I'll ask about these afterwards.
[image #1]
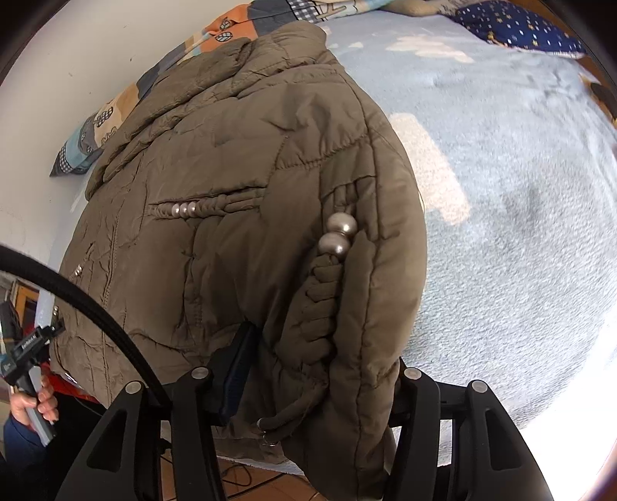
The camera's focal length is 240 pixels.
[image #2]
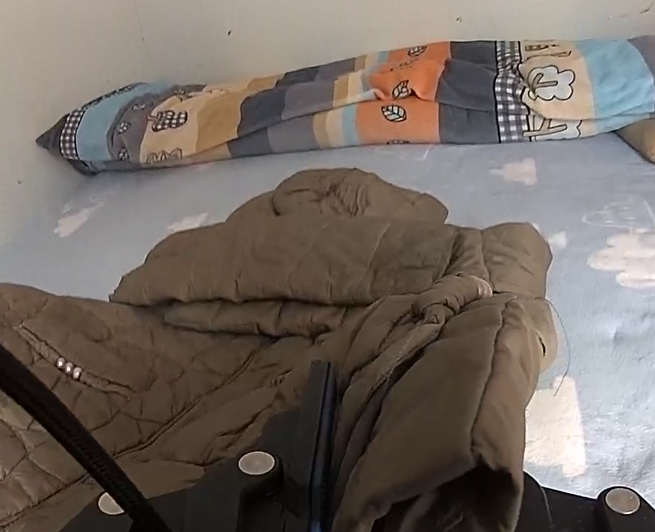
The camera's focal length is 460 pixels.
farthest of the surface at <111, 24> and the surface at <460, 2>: surface at <111, 24>
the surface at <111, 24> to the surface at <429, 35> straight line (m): 1.043
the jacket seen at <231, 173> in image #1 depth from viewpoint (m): 0.130
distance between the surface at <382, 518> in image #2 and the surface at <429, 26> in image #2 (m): 1.341
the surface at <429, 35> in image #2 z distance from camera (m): 1.183
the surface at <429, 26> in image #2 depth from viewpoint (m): 1.165
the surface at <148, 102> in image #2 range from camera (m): 1.093
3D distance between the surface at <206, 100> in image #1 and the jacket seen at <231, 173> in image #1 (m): 0.184
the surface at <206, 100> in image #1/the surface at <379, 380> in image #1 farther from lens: surface at <206, 100> in image #1
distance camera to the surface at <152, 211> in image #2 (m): 0.906
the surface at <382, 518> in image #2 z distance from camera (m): 0.076
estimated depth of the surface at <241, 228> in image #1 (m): 0.115
